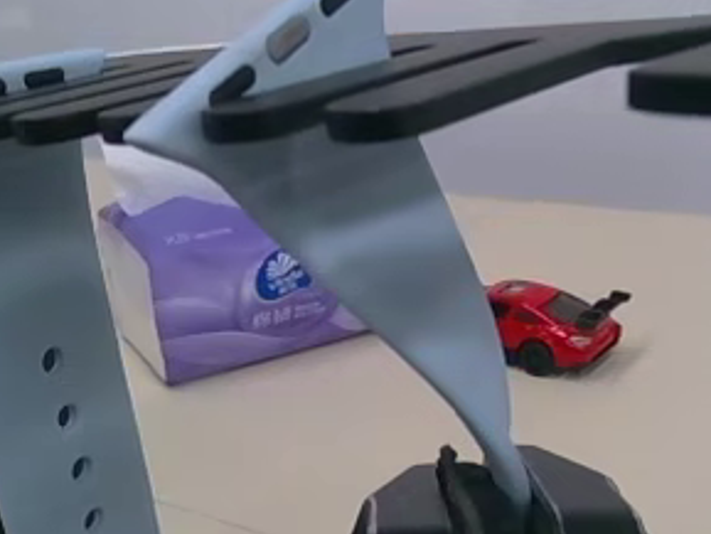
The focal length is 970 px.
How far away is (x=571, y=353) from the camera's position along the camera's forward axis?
0.404m

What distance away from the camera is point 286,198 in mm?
70

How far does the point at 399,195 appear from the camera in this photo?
74mm

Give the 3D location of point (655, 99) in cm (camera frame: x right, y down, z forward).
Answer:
(1.9, -1.1, 6.3)

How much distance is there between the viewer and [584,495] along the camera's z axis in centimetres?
7.6

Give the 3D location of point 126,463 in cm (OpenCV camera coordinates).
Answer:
(-3.2, 2.7, 13.4)

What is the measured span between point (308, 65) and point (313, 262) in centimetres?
1.4

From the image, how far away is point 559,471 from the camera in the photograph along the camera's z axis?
0.262 ft

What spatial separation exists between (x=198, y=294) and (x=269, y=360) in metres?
0.050

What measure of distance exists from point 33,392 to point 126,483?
0.078 feet

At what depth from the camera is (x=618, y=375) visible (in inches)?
16.24

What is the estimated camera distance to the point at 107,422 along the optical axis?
0.425ft

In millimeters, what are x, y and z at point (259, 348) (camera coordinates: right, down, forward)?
(-43, 37, 440)

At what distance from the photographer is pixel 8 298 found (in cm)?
11.3

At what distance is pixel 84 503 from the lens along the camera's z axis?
0.127 m
